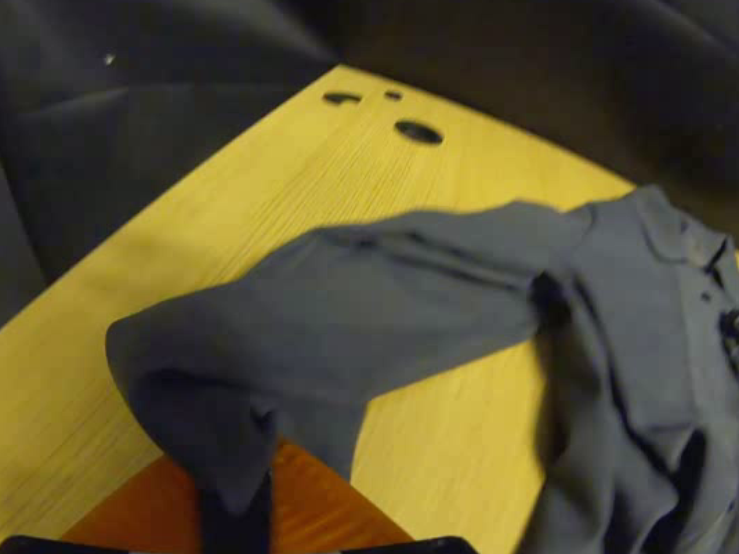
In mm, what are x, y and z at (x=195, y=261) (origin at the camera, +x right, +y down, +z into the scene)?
(-104, -10, 250)

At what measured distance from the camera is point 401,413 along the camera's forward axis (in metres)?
0.218

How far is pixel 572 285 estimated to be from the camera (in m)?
0.303

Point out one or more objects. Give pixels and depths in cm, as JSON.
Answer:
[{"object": "tabletop", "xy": [129, 290], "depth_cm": 21.9}, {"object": "sleeve", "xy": [239, 359], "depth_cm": 19.0}]

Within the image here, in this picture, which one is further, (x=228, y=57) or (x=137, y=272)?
(x=228, y=57)

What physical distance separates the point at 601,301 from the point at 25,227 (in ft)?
2.130

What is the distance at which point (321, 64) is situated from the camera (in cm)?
55.0

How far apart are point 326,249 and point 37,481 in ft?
0.697

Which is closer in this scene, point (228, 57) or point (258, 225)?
point (258, 225)

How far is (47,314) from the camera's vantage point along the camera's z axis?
189mm

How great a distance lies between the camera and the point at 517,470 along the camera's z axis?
20.9cm

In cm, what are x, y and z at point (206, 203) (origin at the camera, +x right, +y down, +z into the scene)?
(-11.4, -5.9, 29.3)

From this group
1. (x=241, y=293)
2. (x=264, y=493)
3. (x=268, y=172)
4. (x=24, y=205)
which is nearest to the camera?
(x=264, y=493)

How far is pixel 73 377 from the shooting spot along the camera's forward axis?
0.170 m

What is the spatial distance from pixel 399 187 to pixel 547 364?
7.91 inches

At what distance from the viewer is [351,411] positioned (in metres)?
0.199

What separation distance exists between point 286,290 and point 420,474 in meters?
0.130

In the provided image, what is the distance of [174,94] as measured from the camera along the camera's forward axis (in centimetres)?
49.3
